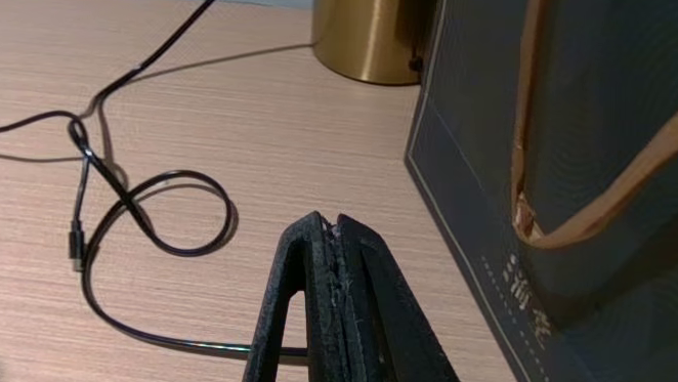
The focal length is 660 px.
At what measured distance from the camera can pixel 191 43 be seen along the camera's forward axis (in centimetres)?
55.4

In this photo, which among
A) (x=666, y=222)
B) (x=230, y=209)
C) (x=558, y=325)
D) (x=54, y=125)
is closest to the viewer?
(x=666, y=222)

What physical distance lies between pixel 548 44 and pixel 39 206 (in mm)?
299

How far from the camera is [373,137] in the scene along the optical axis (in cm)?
47.6

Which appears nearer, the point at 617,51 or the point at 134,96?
the point at 617,51

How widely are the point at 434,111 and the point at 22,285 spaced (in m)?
0.26

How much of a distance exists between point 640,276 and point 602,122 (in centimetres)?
5.8

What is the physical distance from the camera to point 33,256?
1.165ft

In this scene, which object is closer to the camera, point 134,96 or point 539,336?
point 539,336

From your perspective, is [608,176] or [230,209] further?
[230,209]

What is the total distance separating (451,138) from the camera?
1.238ft

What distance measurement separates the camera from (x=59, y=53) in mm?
522

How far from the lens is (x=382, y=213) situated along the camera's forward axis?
0.41m

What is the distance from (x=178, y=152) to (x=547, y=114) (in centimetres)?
25.6

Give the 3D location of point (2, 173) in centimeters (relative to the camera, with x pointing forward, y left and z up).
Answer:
(40.7, 22.1, 1.2)

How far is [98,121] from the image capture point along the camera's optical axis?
0.46m

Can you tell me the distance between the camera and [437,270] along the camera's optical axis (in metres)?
0.38

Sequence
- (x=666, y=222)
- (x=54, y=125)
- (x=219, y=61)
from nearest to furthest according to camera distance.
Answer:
(x=666, y=222), (x=54, y=125), (x=219, y=61)

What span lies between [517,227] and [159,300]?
0.19 meters

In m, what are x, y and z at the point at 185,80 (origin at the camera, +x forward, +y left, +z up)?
(0.511, 0.121, 0.086)

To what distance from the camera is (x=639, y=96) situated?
0.23 m

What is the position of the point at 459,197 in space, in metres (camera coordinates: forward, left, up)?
(0.376, -0.067, -0.005)

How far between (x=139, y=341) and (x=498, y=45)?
22.7 cm
